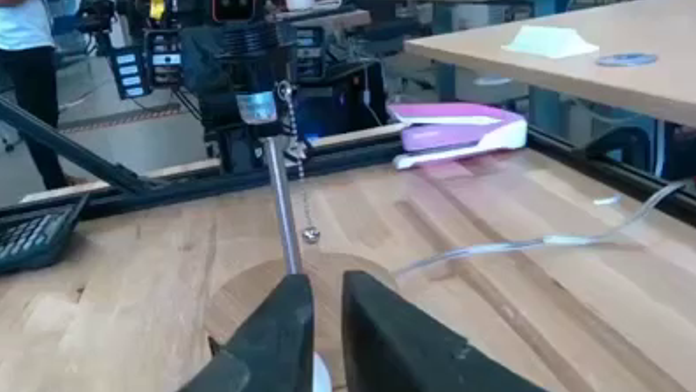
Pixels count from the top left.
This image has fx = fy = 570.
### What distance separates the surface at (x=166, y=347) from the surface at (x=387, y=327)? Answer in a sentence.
In the real scene, the surface at (x=166, y=347) and the surface at (x=387, y=327) are separated by 38.0 cm, point to point.

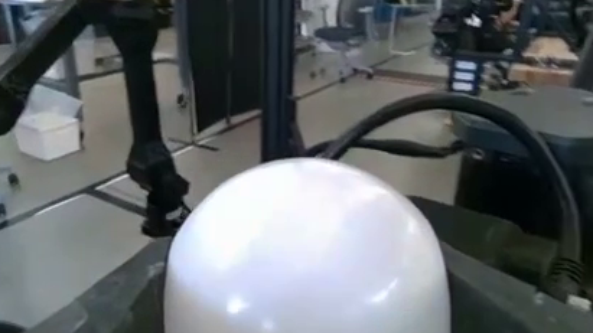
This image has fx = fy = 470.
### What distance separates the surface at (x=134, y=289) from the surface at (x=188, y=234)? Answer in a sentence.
In the real scene, the surface at (x=134, y=289) and the surface at (x=188, y=234) are separated by 1.9 cm, point to point.

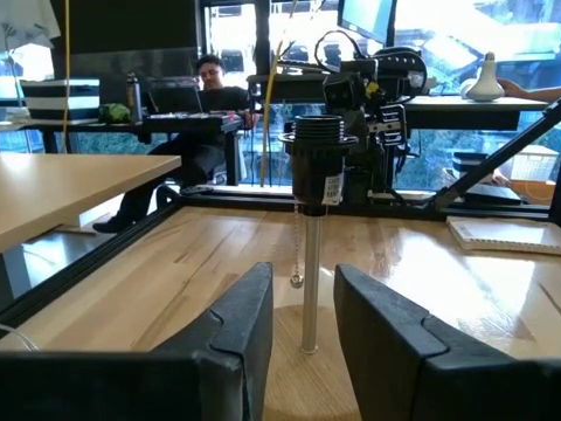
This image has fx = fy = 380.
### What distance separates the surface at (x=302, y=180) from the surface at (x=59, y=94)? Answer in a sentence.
In the real scene, the surface at (x=302, y=180) and the surface at (x=59, y=94) are separated by 238.1 cm, point to point.

